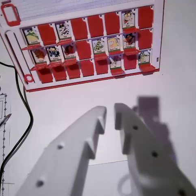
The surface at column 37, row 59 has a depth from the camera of 11.5 in.
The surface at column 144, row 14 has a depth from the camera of 10.1 in.
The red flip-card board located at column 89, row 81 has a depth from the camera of 12.8 in.
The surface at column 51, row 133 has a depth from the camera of 12.1 in.
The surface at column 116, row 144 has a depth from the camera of 11.6 in.
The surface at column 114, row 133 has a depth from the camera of 11.8 in.
